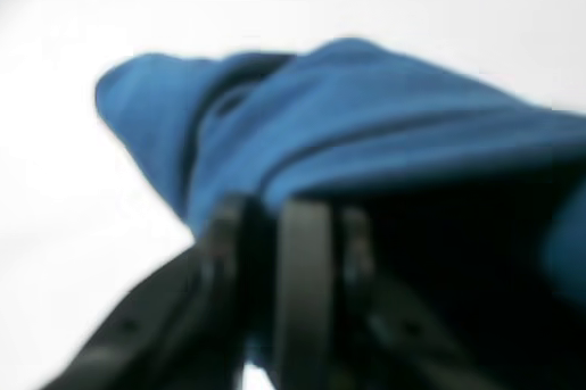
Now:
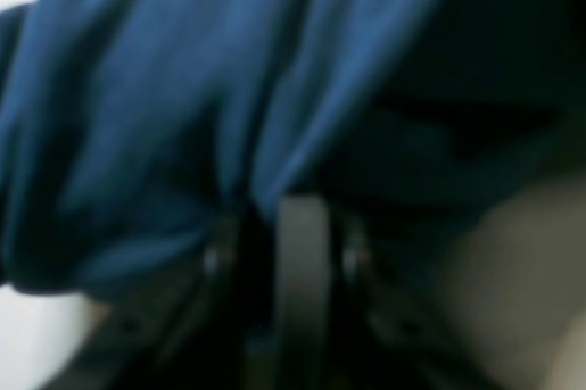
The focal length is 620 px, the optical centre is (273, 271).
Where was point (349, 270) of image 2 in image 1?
on the gripper
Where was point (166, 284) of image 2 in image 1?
on the gripper
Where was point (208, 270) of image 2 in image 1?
on the gripper
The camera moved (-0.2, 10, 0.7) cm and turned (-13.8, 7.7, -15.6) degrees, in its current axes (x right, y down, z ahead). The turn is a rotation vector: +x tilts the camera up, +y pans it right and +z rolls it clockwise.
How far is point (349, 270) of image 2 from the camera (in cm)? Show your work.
Same point in image 1: it moves with the camera, so can't triangulate
Depth ≈ 9.7 cm
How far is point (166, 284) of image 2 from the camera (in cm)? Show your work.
Same point in image 1: it moves with the camera, so can't triangulate
Depth ≈ 9.4 cm
